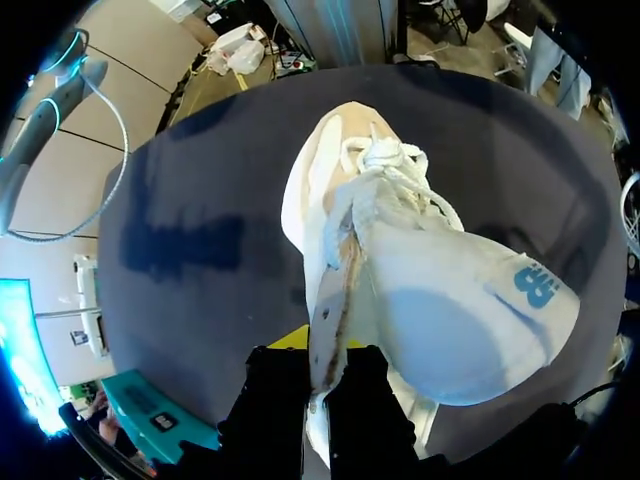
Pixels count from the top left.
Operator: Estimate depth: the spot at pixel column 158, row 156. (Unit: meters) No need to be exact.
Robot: Somewhere near 0.34 m.
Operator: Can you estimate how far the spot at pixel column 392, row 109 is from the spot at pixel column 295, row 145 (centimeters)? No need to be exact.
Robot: Estimated: 13 cm.
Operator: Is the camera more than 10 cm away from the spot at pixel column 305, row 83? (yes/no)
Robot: Yes.
